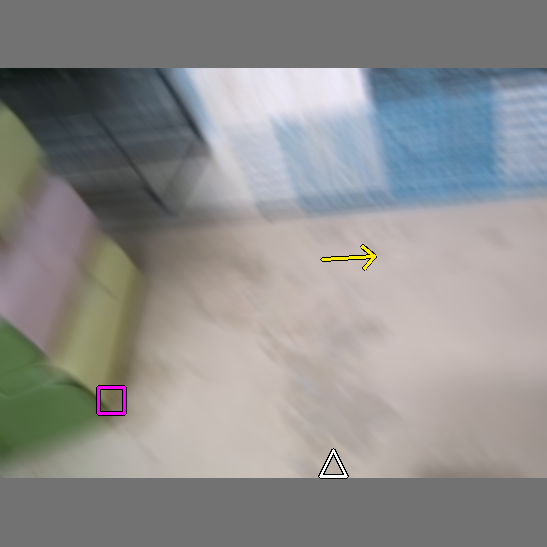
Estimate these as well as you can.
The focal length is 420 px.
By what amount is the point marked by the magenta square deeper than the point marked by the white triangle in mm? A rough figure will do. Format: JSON {"answer_mm": 145}
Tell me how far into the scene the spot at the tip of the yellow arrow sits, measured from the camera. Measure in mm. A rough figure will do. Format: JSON {"answer_mm": 463}
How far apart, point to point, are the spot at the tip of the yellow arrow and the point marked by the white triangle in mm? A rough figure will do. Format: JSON {"answer_mm": 220}
